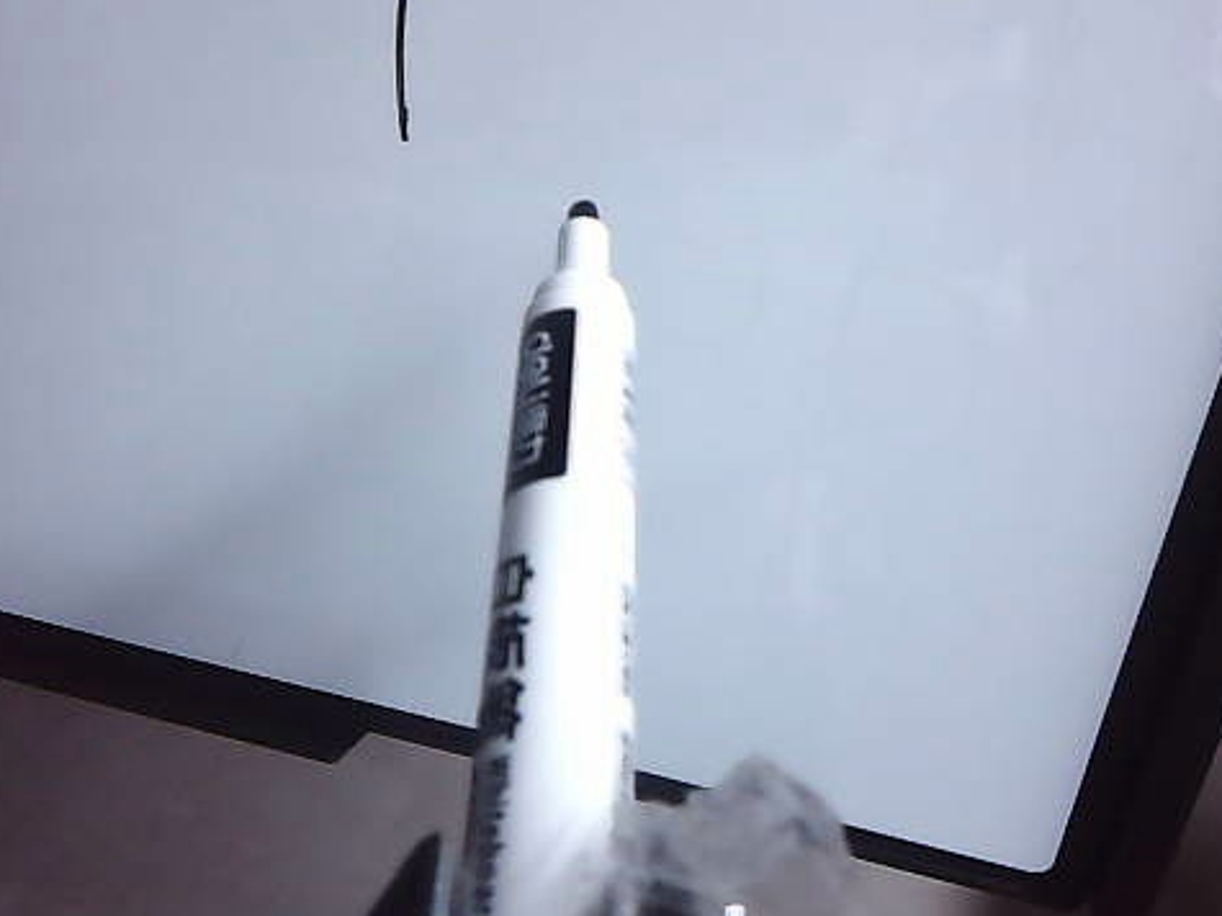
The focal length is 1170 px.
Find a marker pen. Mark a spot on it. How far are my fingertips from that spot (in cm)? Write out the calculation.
Where the fingertips would meet: at (545, 861), depth ~ 9.6 cm
Marker pen: at (556, 716), depth ~ 9.9 cm
Ahead = object depth - fingertip depth = 9.9 - 9.6 = 0.3 cm
Right of the fingertips ~ 0.1 cm
Down from the fingertips ~ -1.1 cm
Distance = sqrt(ahead**2 + right**2 + down**2) = sqrt(0.3**2 + 0.1**2 + (-1.1)**2) = 1.1 cm
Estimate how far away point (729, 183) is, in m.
0.404
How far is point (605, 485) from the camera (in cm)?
12.0
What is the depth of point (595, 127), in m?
0.406
